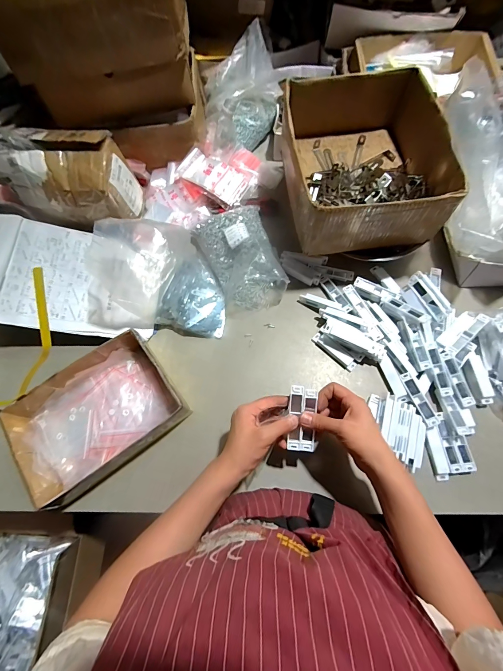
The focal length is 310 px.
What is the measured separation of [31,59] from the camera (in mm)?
509

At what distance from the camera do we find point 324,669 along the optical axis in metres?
0.181

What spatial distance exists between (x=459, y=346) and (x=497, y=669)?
0.431 metres

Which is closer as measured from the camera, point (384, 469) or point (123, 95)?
point (384, 469)

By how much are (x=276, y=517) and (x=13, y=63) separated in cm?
81.2

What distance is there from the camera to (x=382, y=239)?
0.549 metres

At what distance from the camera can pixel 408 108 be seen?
59.3 cm

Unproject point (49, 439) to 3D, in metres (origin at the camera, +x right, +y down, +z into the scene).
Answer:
(-0.341, 0.175, 0.518)

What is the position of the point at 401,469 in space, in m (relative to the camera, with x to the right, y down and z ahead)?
(0.187, 0.167, 0.383)

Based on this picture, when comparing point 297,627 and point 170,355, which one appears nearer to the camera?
point 297,627

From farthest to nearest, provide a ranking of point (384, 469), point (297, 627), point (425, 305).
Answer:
point (425, 305) → point (384, 469) → point (297, 627)

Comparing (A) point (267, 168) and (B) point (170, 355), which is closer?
(B) point (170, 355)

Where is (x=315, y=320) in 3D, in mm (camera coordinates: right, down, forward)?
(125, -30, 605)

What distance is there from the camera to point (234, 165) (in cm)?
70.7

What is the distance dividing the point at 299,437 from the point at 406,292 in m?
0.343

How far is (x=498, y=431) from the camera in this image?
1.686 feet

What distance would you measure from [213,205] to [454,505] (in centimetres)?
73.3

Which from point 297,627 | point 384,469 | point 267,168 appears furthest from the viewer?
point 267,168

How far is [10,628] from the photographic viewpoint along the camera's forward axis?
54.8 centimetres

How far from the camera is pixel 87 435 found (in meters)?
0.510

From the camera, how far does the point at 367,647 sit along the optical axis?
0.188 m

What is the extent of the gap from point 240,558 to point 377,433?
236mm

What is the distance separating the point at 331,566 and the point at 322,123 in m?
0.727
